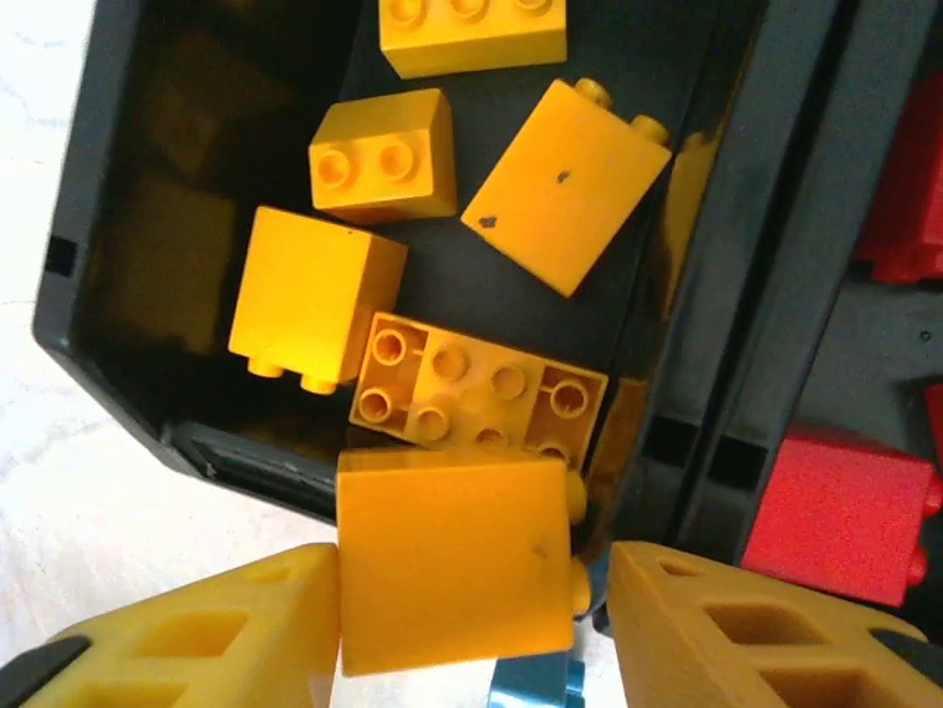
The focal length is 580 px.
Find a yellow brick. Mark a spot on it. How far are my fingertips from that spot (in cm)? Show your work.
Where the fingertips would meet: at (473, 574), depth ≈ 9.3 cm
Yellow brick: at (450, 559), depth ≈ 8.7 cm
Forward = object depth − fingertip depth = 8.7 − 9.3 = -0.6 cm
Right of the fingertips ≈ -0.4 cm
Down from the fingertips ≈ -0.5 cm
Distance = √(forward² + right² + down²) = √((-0.6)² + (-0.4)² + (-0.5)²) = 0.9 cm
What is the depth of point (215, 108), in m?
0.125
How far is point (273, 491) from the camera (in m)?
0.148
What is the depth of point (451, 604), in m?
0.087
